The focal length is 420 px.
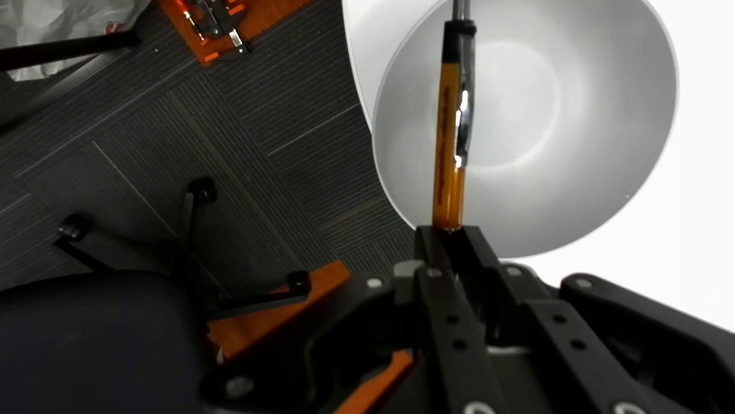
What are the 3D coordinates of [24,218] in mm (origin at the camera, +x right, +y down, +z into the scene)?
(-942, 26, 1146)

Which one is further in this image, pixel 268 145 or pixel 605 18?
pixel 268 145

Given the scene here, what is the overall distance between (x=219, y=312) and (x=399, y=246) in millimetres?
497

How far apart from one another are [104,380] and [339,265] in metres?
0.60

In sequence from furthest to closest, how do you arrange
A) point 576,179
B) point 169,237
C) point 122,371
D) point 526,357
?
point 169,237 > point 122,371 > point 576,179 > point 526,357

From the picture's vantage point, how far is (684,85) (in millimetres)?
297

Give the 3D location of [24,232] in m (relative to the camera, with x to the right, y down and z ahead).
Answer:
(-0.957, 0.067, 1.167)

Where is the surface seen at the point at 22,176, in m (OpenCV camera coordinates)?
(-0.901, -0.083, 1.091)

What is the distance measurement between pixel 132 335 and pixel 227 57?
2.009ft

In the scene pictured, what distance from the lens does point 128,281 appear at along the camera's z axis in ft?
2.42

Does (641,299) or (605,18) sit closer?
(641,299)

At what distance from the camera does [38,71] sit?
913 mm

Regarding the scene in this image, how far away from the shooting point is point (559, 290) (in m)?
0.12

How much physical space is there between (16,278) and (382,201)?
43.23 inches

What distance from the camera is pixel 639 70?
246mm

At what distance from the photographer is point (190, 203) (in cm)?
103.7

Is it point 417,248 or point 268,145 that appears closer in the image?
point 417,248

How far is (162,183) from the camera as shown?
3.589 ft

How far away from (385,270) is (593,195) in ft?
3.14

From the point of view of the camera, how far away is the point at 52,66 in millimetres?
909

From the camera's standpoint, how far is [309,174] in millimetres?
1078

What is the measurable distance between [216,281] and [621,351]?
124.5 cm

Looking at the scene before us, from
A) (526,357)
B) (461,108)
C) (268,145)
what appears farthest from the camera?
(268,145)
